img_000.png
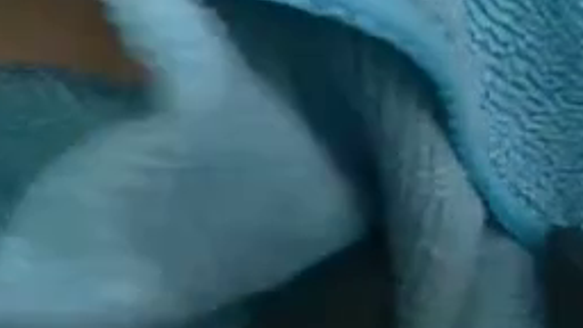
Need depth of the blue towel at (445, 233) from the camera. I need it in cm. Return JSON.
{"value_cm": 9.8}

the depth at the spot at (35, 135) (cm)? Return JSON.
{"value_cm": 11.5}

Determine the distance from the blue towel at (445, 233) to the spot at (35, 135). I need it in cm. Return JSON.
{"value_cm": 6.2}

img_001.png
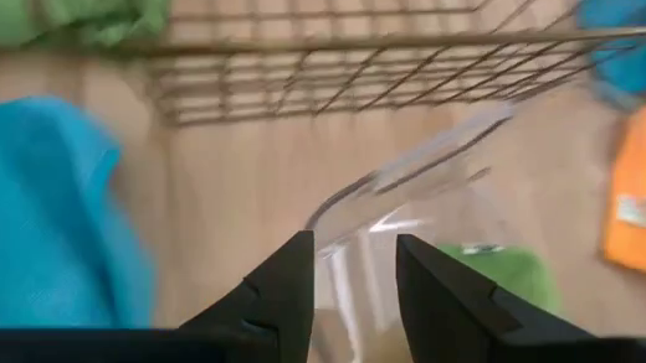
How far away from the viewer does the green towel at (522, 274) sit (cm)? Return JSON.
{"value_cm": 19.0}

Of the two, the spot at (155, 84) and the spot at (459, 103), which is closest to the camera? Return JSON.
{"value": "spot at (155, 84)"}

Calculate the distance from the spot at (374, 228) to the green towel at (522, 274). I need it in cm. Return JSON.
{"value_cm": 8.5}

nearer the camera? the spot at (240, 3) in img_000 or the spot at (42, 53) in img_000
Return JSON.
{"value": "spot at (240, 3) in img_000"}

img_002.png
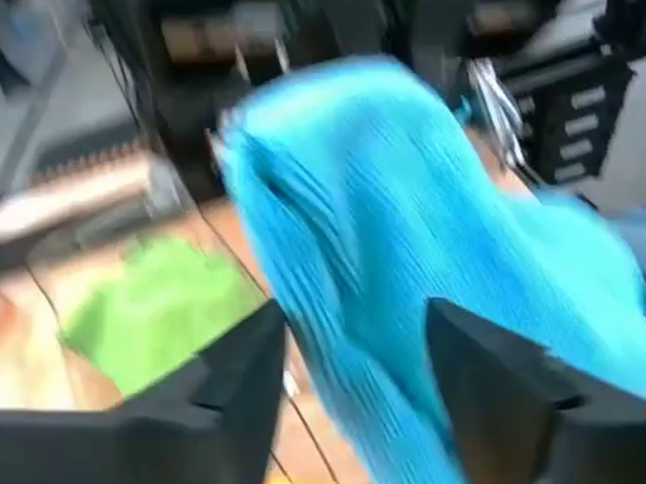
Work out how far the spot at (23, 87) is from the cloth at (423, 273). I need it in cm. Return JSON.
{"value_cm": 448.1}

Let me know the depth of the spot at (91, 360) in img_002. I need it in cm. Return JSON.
{"value_cm": 38.6}

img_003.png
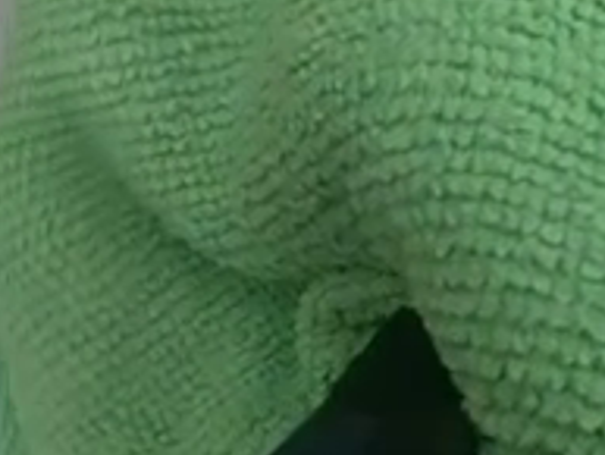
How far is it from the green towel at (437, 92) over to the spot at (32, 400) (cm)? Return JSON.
{"value_cm": 6.9}

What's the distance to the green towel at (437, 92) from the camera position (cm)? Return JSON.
{"value_cm": 8.1}

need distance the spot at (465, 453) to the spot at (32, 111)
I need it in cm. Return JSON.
{"value_cm": 6.9}

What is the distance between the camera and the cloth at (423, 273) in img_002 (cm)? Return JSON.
{"value_cm": 12.6}

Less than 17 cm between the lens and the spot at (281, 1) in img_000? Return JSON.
{"value": true}

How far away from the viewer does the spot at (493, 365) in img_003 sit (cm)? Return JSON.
{"value_cm": 7.4}

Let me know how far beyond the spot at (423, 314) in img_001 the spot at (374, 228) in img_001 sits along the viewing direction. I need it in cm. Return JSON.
{"value_cm": 16.0}

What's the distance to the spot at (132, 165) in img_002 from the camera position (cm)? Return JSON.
{"value_cm": 71.0}

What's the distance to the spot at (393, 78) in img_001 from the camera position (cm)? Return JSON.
{"value_cm": 27.8}

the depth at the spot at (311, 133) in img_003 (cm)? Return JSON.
{"value_cm": 9.1}

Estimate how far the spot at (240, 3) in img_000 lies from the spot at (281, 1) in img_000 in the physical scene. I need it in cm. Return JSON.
{"value_cm": 0.7}

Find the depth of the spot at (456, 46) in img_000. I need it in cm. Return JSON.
{"value_cm": 9.7}

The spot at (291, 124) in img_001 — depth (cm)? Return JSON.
{"value_cm": 25.4}

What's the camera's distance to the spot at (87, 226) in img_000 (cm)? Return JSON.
{"value_cm": 10.4}

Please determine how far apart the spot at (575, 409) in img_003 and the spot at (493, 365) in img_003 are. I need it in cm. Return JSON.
{"value_cm": 0.7}

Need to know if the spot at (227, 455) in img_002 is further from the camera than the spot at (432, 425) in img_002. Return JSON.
{"value": false}

